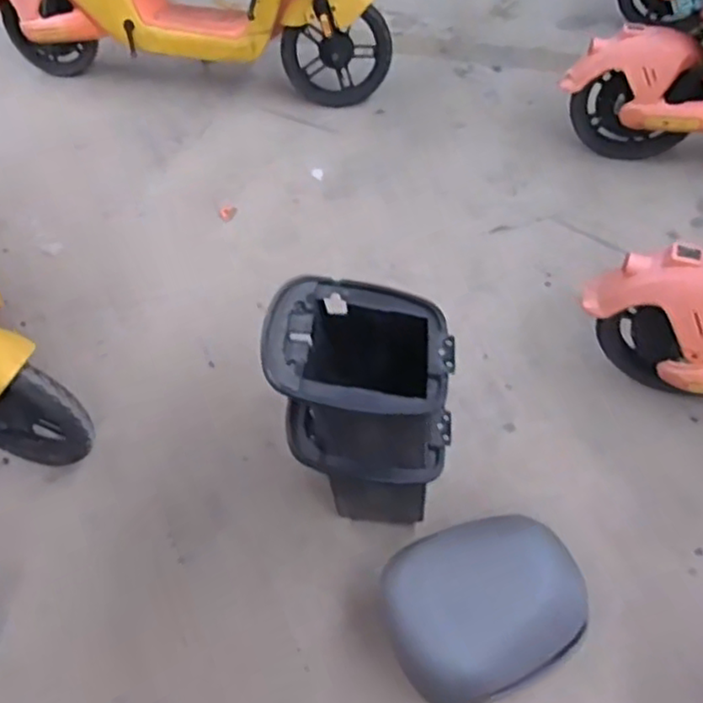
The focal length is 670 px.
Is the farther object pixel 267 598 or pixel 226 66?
pixel 226 66

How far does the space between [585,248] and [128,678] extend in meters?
1.579

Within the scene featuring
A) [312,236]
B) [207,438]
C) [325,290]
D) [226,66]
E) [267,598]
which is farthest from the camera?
[226,66]

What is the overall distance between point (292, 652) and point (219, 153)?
1565 mm

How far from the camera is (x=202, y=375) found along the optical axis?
1.787 m

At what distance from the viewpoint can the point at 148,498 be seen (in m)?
1.579

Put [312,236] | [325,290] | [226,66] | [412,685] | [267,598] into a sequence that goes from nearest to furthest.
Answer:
[325,290]
[412,685]
[267,598]
[312,236]
[226,66]

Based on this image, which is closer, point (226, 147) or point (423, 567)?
point (423, 567)

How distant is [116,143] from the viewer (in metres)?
2.326

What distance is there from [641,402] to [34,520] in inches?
56.25

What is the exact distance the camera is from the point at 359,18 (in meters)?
2.279

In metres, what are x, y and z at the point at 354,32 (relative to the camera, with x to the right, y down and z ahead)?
(0.006, -1.176, 2.337)

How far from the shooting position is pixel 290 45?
238.8 centimetres

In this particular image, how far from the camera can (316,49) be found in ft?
7.848

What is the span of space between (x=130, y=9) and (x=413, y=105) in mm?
1084

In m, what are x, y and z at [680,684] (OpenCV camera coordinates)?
(0.562, 0.562, 1.242)

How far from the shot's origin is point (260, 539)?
1521 millimetres

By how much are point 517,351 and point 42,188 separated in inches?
66.09

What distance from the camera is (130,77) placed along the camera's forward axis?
2.519m

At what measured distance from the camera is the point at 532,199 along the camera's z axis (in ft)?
6.975

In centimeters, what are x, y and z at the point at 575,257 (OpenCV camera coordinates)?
(65.0, -28.6, 195.9)

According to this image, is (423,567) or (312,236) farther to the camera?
(312,236)

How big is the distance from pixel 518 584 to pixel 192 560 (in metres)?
0.694
